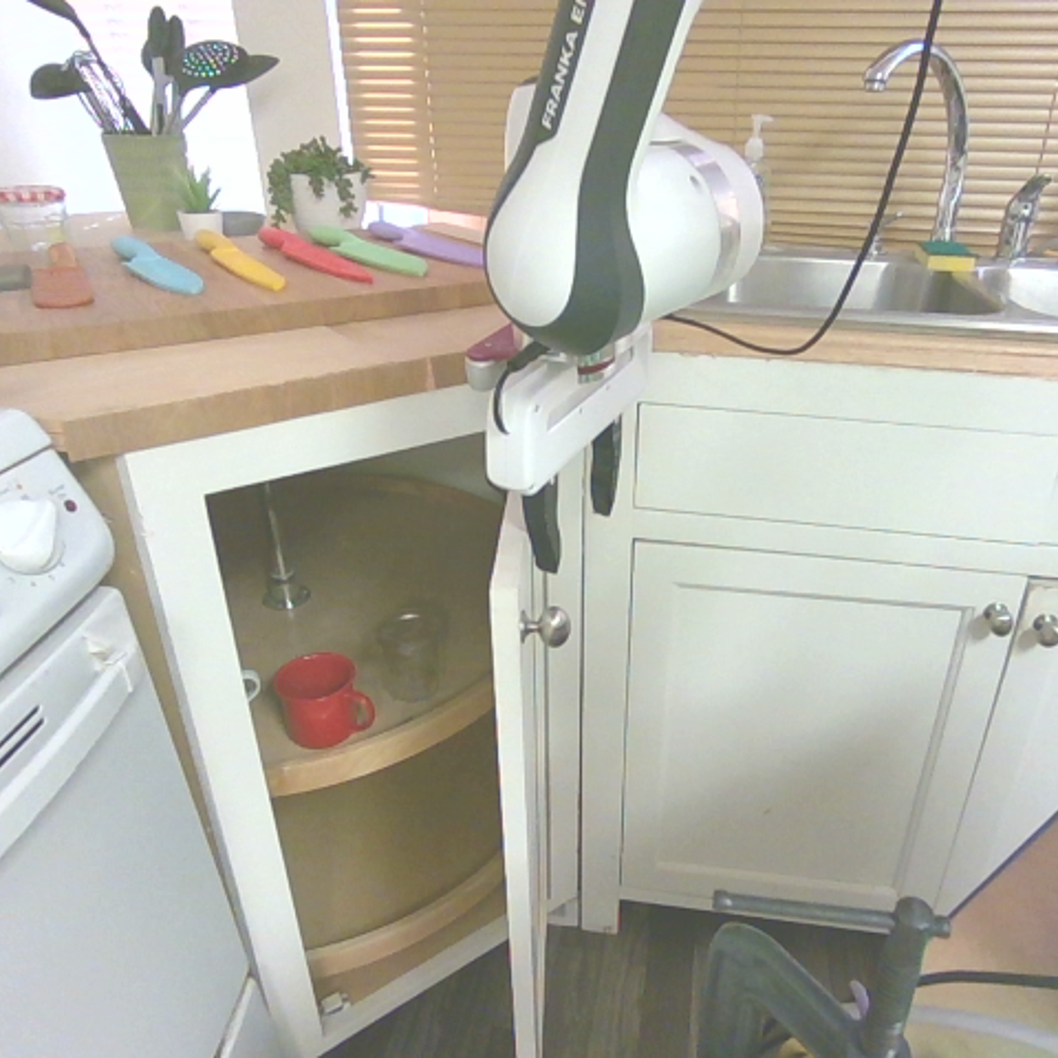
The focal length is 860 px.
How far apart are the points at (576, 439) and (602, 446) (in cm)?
8.1
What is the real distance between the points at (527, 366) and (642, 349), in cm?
14.8
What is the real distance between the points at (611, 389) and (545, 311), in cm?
22.3
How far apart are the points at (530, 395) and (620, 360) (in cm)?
13.3
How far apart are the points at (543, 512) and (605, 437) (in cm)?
9.9
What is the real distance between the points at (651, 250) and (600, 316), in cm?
4.3
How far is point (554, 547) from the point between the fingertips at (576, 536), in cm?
5.7
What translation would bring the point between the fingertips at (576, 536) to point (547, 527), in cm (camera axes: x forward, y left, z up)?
-6.7, 2.0, 0.7
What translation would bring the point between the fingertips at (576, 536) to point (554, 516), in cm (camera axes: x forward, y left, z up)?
-7.1, 1.5, 1.6
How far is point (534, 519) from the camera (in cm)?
65.8
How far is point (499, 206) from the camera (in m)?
0.448
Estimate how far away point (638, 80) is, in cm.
38.0
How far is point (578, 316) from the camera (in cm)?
44.1
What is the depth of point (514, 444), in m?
0.572
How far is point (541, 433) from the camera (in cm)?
58.7
